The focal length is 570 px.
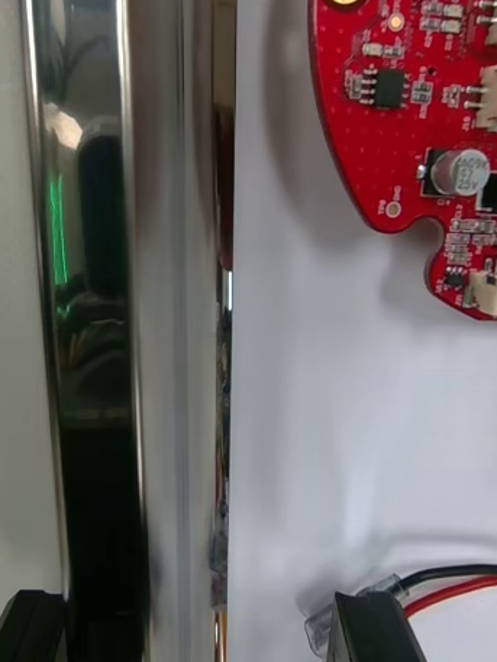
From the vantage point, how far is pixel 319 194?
0.096 metres

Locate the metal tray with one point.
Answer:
(87,232)

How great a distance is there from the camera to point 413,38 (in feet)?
0.261

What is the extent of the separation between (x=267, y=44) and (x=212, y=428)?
0.214 ft

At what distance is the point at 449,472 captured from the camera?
0.365ft

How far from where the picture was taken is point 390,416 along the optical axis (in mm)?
107

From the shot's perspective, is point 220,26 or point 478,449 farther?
point 478,449

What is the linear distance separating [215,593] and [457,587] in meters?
0.049

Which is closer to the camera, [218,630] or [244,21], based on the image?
[244,21]

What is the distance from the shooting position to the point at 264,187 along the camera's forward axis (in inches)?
3.73

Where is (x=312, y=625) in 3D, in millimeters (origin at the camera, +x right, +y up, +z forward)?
(13, -61, 118)

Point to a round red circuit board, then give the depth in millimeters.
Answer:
(451, 87), 82 millimeters

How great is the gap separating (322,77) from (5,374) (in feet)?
0.238

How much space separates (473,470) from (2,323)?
0.091 m

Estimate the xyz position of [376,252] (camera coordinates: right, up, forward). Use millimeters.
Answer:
(22, 13, 99)

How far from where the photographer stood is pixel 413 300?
4.02 inches

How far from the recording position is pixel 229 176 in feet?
0.305

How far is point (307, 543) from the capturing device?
113 mm
